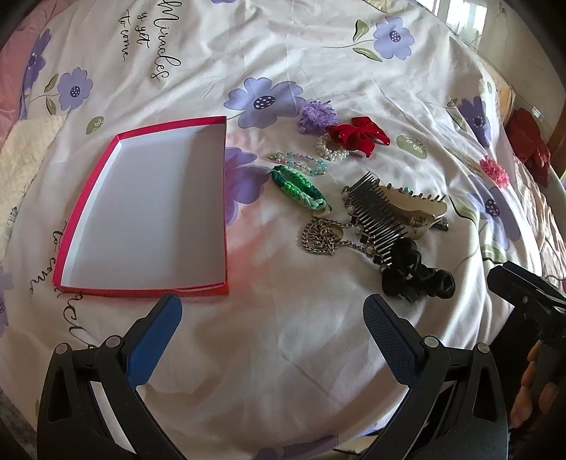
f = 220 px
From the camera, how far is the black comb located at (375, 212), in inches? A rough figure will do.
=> Roughly 9 inches from the viewpoint.
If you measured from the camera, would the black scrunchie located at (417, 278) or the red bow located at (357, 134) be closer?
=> The black scrunchie is closer.
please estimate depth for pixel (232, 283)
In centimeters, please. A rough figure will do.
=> It's 20 centimeters away.
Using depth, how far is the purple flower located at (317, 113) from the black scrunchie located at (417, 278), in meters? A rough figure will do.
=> Looks like 0.29 meters.
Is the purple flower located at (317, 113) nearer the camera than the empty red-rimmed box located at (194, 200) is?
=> no
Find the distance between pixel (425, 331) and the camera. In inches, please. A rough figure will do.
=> Depth: 6 inches.
